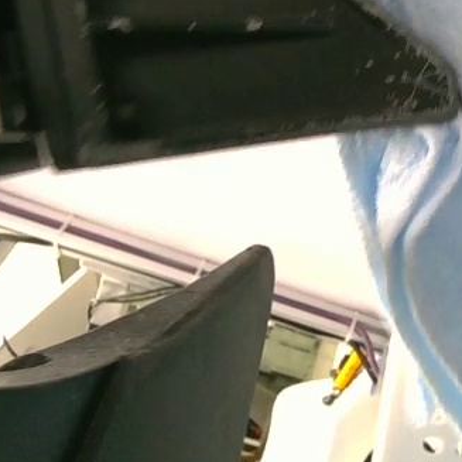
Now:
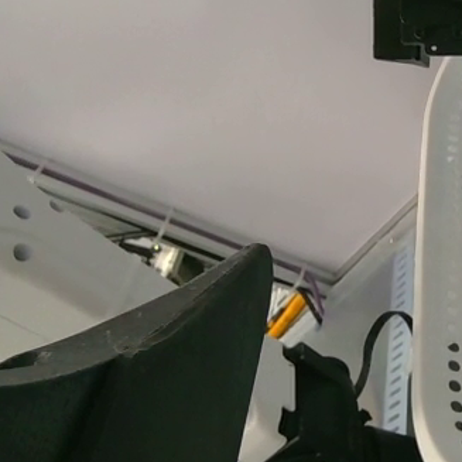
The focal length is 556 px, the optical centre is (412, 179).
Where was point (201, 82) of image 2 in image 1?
hidden
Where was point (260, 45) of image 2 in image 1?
hidden
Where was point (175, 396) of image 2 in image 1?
on the gripper
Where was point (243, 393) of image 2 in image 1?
on the gripper
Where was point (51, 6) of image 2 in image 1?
hidden
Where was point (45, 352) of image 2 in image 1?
on the gripper
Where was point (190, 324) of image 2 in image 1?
on the gripper
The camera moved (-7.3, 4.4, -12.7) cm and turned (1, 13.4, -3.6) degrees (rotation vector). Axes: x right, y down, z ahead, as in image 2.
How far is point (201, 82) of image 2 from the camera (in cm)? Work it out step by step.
In image 1: hidden, so can't triangulate
Depth ≈ 51.8 cm
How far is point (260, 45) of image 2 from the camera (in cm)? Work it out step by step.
In image 1: hidden, so can't triangulate
Depth ≈ 48.9 cm
